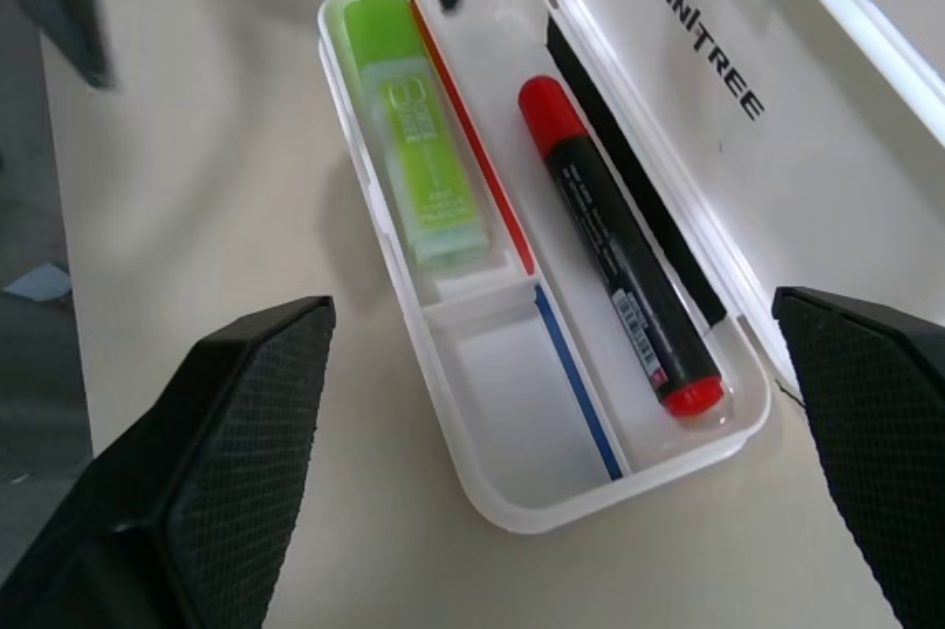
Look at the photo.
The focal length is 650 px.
Q1. If an object at the centre and the lid were listed from left to right, would the lid be listed after or before the centre object?
A1. after

Q2. Of the two sideways gaps around the lid, is the gap to the left border the smaller one?
A2. no

